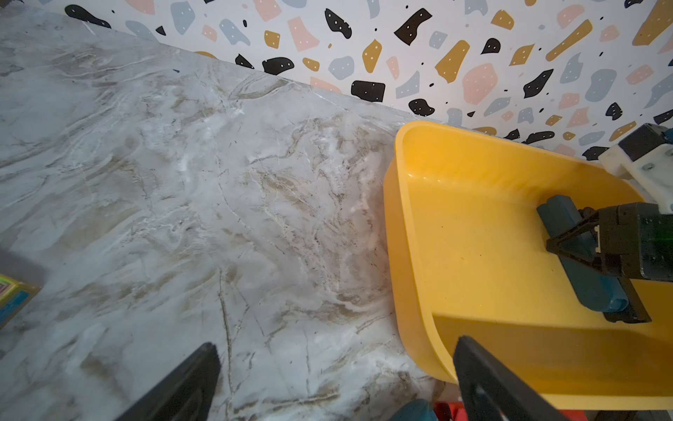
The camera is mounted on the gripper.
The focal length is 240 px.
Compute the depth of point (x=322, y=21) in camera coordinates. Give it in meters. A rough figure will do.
0.31m.
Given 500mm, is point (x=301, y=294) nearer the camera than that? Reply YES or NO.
YES.
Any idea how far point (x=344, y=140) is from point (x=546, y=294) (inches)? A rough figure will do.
12in.
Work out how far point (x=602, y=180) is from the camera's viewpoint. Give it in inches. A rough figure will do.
12in.
